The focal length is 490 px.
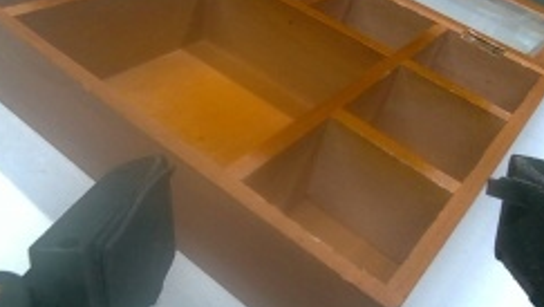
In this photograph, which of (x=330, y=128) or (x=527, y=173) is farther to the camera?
(x=330, y=128)

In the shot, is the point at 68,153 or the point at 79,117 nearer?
the point at 79,117

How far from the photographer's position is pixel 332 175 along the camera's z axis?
20.3 cm

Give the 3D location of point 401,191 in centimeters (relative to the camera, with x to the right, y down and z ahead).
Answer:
(5.0, 1.5, 18.4)

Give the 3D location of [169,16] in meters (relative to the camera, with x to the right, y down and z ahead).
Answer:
(-0.057, -0.076, 0.277)

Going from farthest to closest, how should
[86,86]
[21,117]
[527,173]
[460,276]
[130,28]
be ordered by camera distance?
[130,28]
[21,117]
[460,276]
[86,86]
[527,173]

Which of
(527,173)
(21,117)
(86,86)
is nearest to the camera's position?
(527,173)

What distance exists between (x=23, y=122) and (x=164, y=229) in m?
0.17

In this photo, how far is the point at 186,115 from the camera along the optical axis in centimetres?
25.4

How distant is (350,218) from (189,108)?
105 mm

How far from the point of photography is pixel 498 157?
0.19 m

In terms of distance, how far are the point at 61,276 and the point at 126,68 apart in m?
0.22

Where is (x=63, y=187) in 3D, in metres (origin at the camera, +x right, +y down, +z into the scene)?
(-0.087, 0.014, 0.207)

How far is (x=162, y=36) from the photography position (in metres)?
0.28

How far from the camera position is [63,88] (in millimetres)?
190

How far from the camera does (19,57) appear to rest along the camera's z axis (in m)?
0.20

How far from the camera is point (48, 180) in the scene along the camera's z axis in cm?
20.9

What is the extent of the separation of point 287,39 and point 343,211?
0.11 metres

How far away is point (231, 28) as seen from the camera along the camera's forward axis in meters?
0.29

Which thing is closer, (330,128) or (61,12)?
(330,128)

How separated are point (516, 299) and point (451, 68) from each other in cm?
13.4

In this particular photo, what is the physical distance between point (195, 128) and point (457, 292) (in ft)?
0.47

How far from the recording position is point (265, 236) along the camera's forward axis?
0.15 m
